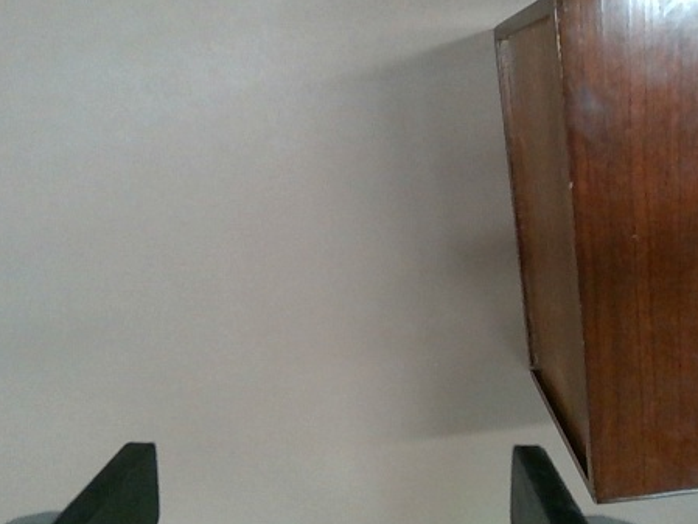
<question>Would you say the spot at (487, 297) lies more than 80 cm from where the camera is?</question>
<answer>No.</answer>
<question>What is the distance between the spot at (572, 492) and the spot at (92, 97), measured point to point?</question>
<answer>65.0 cm.</answer>
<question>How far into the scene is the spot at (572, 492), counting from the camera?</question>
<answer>66.1 cm.</answer>
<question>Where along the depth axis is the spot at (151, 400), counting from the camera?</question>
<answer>66.8 cm.</answer>
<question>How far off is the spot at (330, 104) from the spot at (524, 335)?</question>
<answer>30.4 cm.</answer>
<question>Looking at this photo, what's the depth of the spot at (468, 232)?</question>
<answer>59.3 cm.</answer>
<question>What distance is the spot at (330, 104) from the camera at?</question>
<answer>57.0 cm.</answer>
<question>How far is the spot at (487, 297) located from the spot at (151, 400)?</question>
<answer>37.8 cm.</answer>
